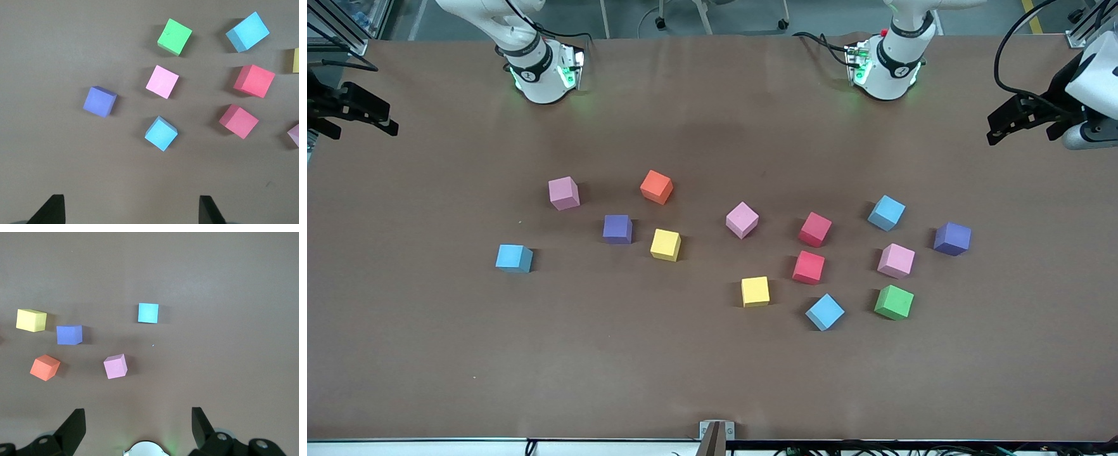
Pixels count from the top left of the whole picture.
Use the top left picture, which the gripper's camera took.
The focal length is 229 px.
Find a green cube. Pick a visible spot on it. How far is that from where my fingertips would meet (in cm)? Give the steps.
Where the fingertips would meet: at (131, 208), depth ≈ 16.4 cm
Green cube: at (174, 36), depth ≈ 52.7 cm
Forward = object depth − fingertip depth = 52.7 − 16.4 = 36.3 cm
Right of the fingertips ≈ 7.6 cm
Down from the fingertips ≈ -26.1 cm
Straight-line distance = √(forward² + right² + down²) = √(36.3² + 7.6² + (-26.1)²) = 45.4 cm
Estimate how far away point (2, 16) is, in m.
0.596
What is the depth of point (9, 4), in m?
0.589
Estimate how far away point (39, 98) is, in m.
0.633
